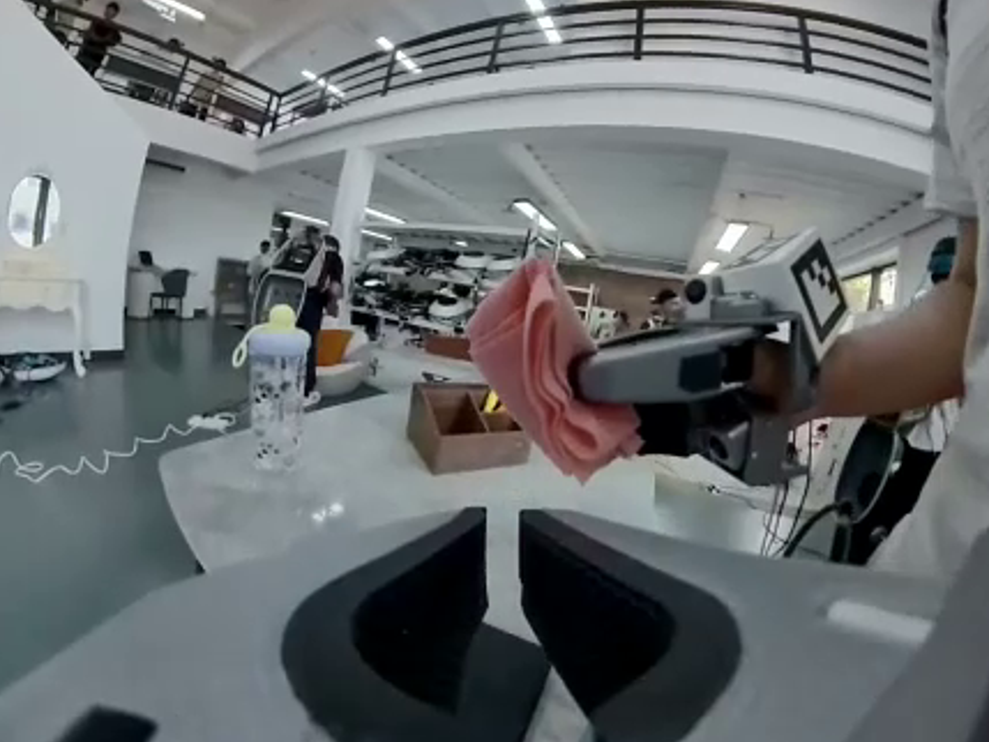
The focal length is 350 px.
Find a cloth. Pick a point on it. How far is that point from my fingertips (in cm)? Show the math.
Where the fingertips would meet: pixel (531, 499), depth: about 11.0 cm
Cloth: pixel (542, 374), depth: about 16.9 cm
Ahead = object depth - fingertip depth = 16.9 - 11.0 = 5.9 cm
Right of the fingertips: about 0.9 cm
Down from the fingertips: about -3.6 cm
Straight-line distance = sqrt(ahead^2 + right^2 + down^2) = sqrt(5.9^2 + 0.9^2 + (-3.6)^2) = 7.0 cm
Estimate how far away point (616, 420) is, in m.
0.168
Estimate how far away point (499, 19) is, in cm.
268.9
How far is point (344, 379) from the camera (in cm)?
286.7
